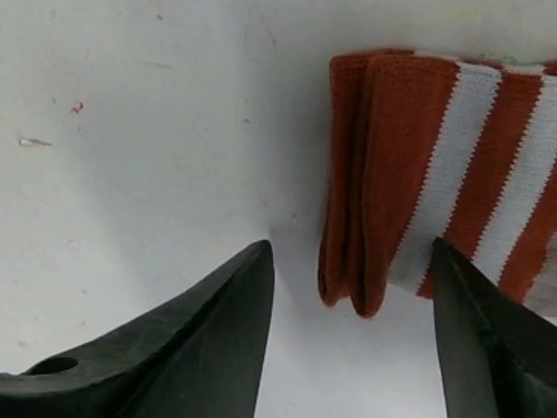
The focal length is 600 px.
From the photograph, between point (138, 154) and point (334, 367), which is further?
point (334, 367)

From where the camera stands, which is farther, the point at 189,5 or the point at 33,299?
the point at 33,299

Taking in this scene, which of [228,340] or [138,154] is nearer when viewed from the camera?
[228,340]

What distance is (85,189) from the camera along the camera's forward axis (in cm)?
15.1

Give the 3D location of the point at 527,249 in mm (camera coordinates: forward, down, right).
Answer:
(148, 11, 65)

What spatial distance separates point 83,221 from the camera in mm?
157

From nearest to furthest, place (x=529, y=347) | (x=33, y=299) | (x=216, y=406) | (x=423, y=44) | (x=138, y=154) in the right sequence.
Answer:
(x=529, y=347) < (x=216, y=406) < (x=423, y=44) < (x=138, y=154) < (x=33, y=299)

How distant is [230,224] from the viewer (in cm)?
15.6

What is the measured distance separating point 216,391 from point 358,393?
108 mm

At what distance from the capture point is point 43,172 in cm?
14.8

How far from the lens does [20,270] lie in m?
0.169

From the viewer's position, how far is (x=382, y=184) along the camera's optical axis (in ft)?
0.438

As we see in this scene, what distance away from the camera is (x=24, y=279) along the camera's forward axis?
0.562 feet

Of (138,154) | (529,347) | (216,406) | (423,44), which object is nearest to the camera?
(529,347)

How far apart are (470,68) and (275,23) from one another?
0.041 meters

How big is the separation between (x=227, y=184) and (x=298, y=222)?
0.021 meters

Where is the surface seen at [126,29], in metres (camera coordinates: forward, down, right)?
(0.124, -0.036, -0.031)

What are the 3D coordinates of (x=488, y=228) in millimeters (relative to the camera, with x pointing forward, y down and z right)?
(144, 5, 53)

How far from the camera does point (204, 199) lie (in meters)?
0.151

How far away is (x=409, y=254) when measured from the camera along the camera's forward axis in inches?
5.97

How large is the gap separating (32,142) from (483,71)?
0.102m

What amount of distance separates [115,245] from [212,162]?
0.038 m
